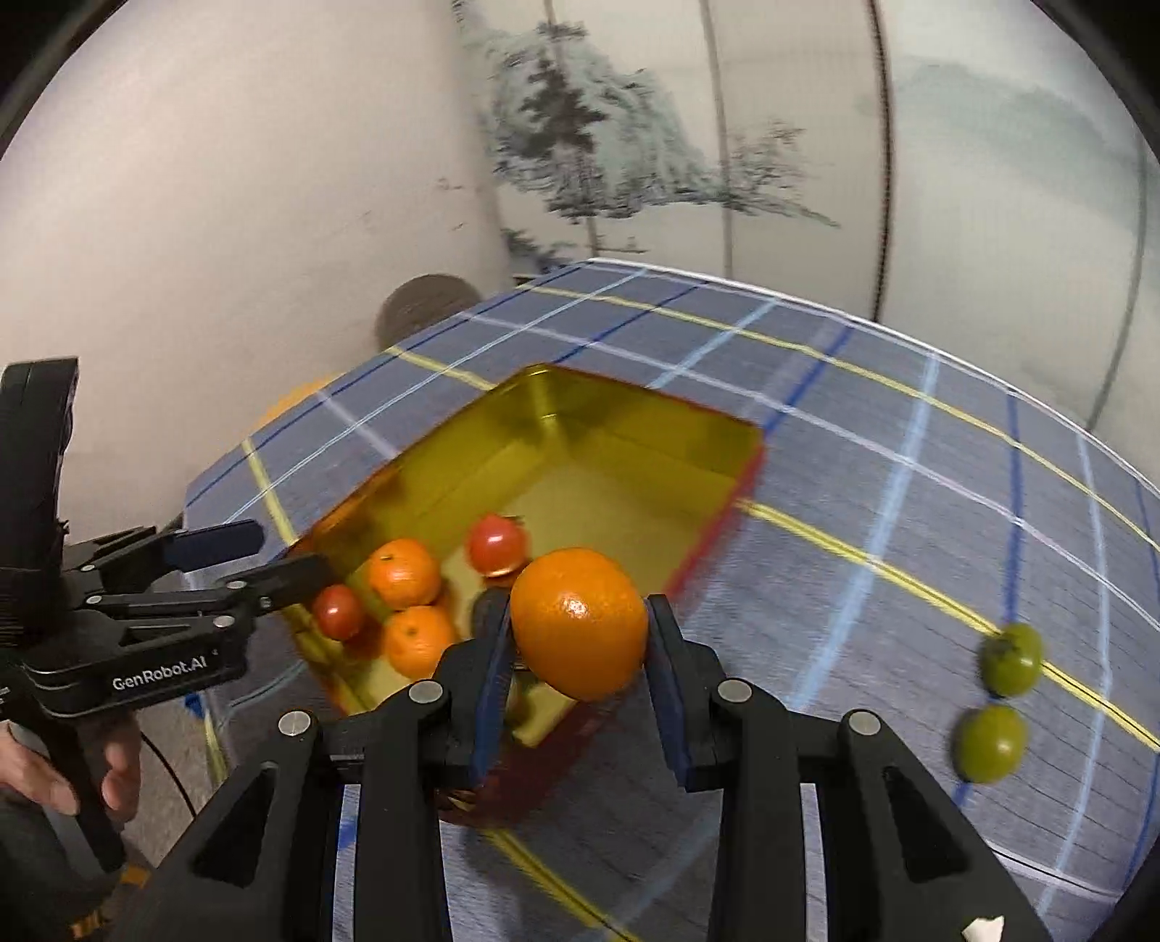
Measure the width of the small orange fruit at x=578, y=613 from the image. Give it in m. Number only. 0.032
